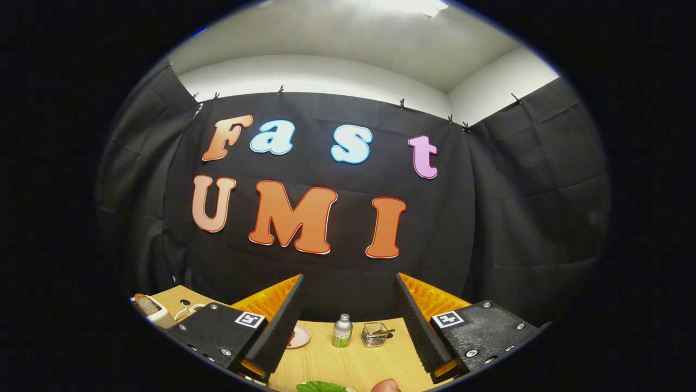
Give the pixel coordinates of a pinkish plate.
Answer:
(299, 336)

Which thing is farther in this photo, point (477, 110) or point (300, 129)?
point (477, 110)

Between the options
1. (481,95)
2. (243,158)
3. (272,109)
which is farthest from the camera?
(481,95)

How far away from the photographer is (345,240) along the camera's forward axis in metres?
0.73

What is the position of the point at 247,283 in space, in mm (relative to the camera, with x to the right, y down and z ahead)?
(-488, 426, 635)

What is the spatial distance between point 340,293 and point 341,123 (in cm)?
94.8

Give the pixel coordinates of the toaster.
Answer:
[155, 313]

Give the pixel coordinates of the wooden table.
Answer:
(337, 365)

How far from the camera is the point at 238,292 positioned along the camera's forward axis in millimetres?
623

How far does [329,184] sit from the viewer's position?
77.3cm

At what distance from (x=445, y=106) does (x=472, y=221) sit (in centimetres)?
163.7

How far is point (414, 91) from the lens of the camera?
152.7cm

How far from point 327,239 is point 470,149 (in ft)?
3.72

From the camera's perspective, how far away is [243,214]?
2.281 feet

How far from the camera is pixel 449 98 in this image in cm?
164.9

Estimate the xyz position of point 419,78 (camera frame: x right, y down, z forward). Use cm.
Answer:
(83.6, -180.8, 159.0)

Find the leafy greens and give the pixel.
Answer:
(321, 386)

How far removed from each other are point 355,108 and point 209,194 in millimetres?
983

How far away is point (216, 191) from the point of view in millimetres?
699

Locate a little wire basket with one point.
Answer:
[374, 334]

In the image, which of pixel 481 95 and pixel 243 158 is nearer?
pixel 243 158

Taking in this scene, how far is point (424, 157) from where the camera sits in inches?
35.45

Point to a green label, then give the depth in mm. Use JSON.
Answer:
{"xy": [342, 336], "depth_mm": 391}
